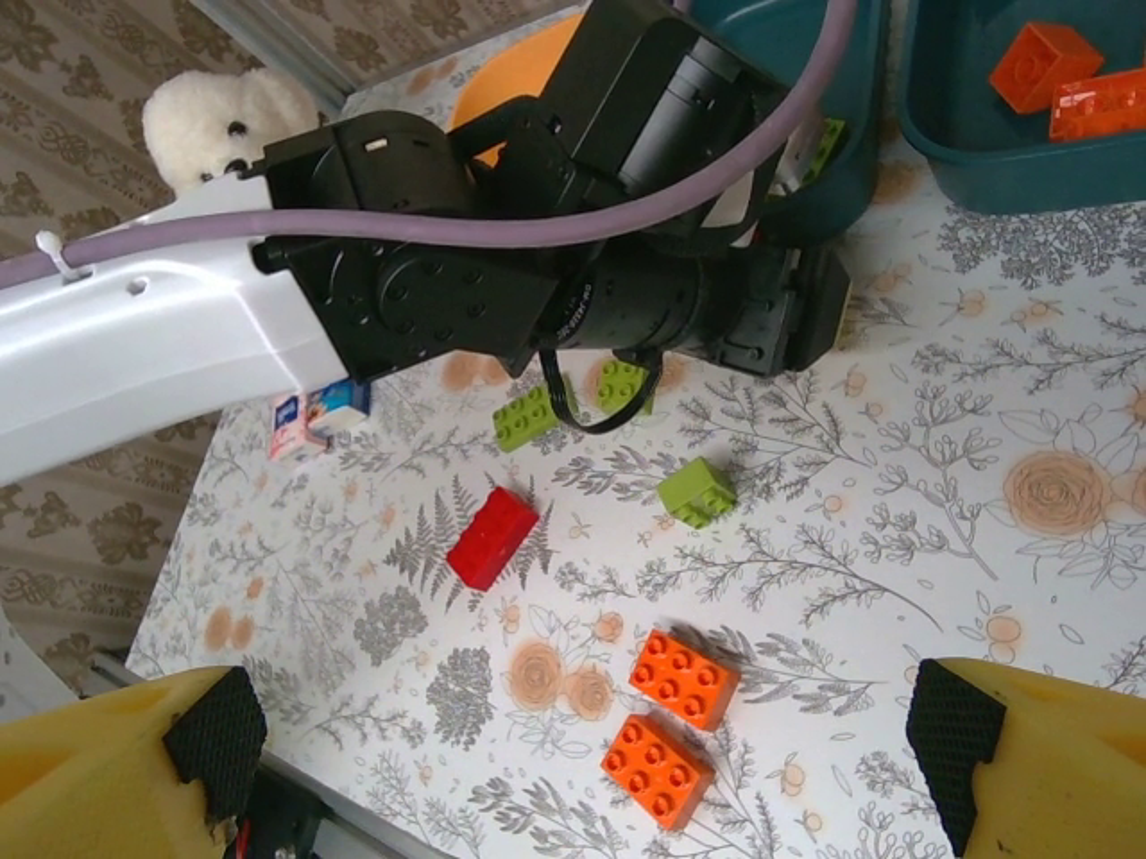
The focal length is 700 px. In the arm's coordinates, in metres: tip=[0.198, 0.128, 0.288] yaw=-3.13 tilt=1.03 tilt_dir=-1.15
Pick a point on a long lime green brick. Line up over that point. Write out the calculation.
Long lime green brick: pixel (699, 493)
Spot straight below the gripper: (936, 744)
Error right in the image ~ -0.085 m
Error up in the image ~ 0.125 m
Image right, in the arm's axes = (cos(yaw), sin(yaw)) = (cos(-3.13), sin(-3.13)) = (-1.000, -0.012)
Image up, in the arm's axes = (-sin(yaw), cos(yaw)) = (0.012, -1.000)
Move = error right * image right + error up * image up = -0.085 * (-1.000, -0.012) + 0.125 * (0.012, -1.000) = (0.087, -0.124) m
Target = tip + move = (0.198, 0.128) + (0.087, -0.124) = (0.285, 0.004) m
Length of the move = sqrt(0.087**2 + (-0.124)**2) = 0.151 m
Lined up already (within 0.02 m)? 0.151 >= 0.02, so no
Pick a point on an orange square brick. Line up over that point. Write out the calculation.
Orange square brick: pixel (1048, 54)
Spot straight below the gripper: (936, 744)
Error right in the image ~ 0.129 m
Error up in the image ~ 0.317 m
Image right, in the arm's axes = (cos(yaw), sin(yaw)) = (cos(-3.13), sin(-3.13)) = (-1.000, -0.012)
Image up, in the arm's axes = (-sin(yaw), cos(yaw)) = (0.012, -1.000)
Move = error right * image right + error up * image up = 0.129 * (-1.000, -0.012) + 0.317 * (0.012, -1.000) = (-0.125, -0.319) m
Target = tip + move = (0.198, 0.128) + (-0.125, -0.319) = (0.073, -0.191) m
Length of the move = sqrt((-0.125)**2 + (-0.319)**2) = 0.343 m
Lined up already (within 0.02 m)? 0.343 >= 0.02, so no
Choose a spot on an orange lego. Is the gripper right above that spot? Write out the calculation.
Orange lego: pixel (647, 761)
Spot straight below the gripper: (936, 744)
Error right in the image ~ -0.130 m
Error up in the image ~ -0.003 m
Image right, in the arm's axes = (cos(yaw), sin(yaw)) = (cos(-3.13), sin(-3.13)) = (-1.000, -0.012)
Image up, in the arm's axes = (-sin(yaw), cos(yaw)) = (0.012, -1.000)
Move = error right * image right + error up * image up = -0.130 * (-1.000, -0.012) + (-0.003) * (0.012, -1.000) = (0.130, 0.005) m
Target = tip + move = (0.198, 0.128) + (0.130, 0.005) = (0.328, 0.133) m
Length of the move = sqrt(0.130**2 + 0.005**2) = 0.130 m
Lined up (within 0.02 m)? 0.130 >= 0.02, so no
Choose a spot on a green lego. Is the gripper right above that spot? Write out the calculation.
Green lego: pixel (618, 383)
Spot straight below the gripper: (936, 744)
Error right in the image ~ -0.136 m
Error up in the image ~ 0.214 m
Image right, in the arm's axes = (cos(yaw), sin(yaw)) = (cos(-3.13), sin(-3.13)) = (-1.000, -0.012)
Image up, in the arm's axes = (-sin(yaw), cos(yaw)) = (0.012, -1.000)
Move = error right * image right + error up * image up = -0.136 * (-1.000, -0.012) + 0.214 * (0.012, -1.000) = (0.139, -0.212) m
Target = tip + move = (0.198, 0.128) + (0.139, -0.212) = (0.337, -0.084) m
Length of the move = sqrt(0.139**2 + (-0.212)**2) = 0.254 m
Lined up (within 0.02 m)? 0.254 >= 0.02, so no
